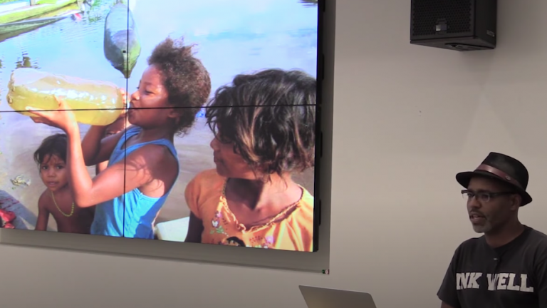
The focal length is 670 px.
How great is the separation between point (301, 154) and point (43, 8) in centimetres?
216

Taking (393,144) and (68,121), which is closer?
(393,144)

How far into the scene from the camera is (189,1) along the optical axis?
13.5ft

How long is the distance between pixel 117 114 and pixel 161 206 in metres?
0.68

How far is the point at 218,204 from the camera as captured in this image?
404 cm

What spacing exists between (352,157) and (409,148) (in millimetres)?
324

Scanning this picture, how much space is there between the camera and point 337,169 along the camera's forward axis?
3762 millimetres

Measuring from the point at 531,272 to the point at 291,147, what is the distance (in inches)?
69.8

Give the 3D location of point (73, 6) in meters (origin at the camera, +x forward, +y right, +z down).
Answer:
(4.52, -1.36, -1.00)

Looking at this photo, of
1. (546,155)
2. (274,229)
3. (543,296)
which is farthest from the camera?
(274,229)

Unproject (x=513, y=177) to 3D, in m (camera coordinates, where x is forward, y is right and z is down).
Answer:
(2.46, 0.88, 0.09)

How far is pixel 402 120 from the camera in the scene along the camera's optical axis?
11.7ft

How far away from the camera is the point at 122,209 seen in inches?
170

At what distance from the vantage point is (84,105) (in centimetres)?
446

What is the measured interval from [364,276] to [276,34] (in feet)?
4.83

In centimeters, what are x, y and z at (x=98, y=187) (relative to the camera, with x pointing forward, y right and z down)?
(440, -115, 22)

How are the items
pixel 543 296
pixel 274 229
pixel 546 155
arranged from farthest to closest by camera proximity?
1. pixel 274 229
2. pixel 546 155
3. pixel 543 296

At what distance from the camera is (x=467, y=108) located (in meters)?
3.41

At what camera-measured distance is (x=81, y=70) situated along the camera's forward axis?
14.6ft

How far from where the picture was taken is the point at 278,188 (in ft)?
12.8

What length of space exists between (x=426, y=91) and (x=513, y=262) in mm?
1325

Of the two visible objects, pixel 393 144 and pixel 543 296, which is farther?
pixel 393 144

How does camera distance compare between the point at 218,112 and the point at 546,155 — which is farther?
the point at 218,112
